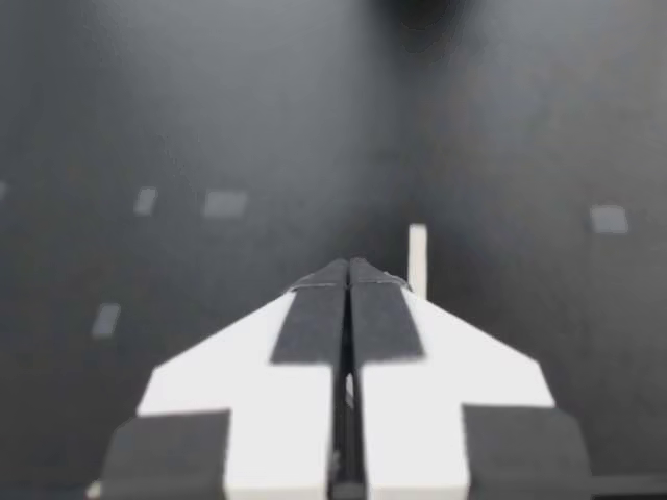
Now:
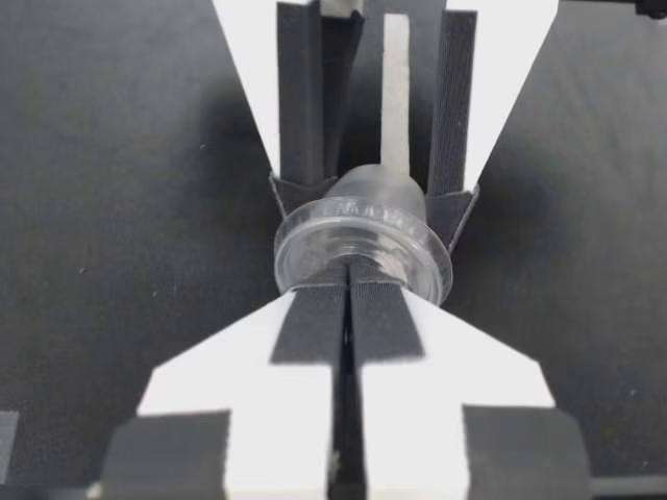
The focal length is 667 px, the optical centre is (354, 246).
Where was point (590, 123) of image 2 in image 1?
[546, 299]
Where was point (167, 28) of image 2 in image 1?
[269, 235]
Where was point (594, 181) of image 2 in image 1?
[548, 339]
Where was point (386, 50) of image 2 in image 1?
[411, 249]
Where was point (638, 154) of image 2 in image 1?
[578, 320]
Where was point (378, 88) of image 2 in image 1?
[406, 275]
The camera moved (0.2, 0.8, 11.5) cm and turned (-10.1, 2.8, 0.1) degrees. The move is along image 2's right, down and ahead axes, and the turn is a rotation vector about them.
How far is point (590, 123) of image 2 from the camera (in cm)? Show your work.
Same point in image 1: (546, 299)
Lens distortion: small
Without the rotation = (546, 299) rotated by (10.1, -2.8, -0.1) degrees = (511, 181)
Shift in x = 511 - 590 = -79 px
Pixels from centre = 511 - 354 = 157 px
Depth = (focal length * move right - pixels from centre * move ahead) / shift = (667 * 0.2 - 157 * 11.5) / (-79) = (133.4 - 1805.5) / (-79) = -1672.1 / (-79) = 21.2 cm
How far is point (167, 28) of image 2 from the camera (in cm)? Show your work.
Same point in image 1: (269, 235)
Lens distortion: small
Without the rotation = (269, 235) rotated by (10.1, -2.8, -0.1) degrees = (234, 115)
Shift in y = 115 - 28 = 87 px
Pixels from centre = 115 - 246 = -131 px
Depth = (focal length * move down - pixels from centre * move ahead) / shift = (667 * 0.8 - (-131) * 11.5) / 87 = (533.6 - (-1506.5)) / 87 = 2040.1 / 87 = 23.4 cm
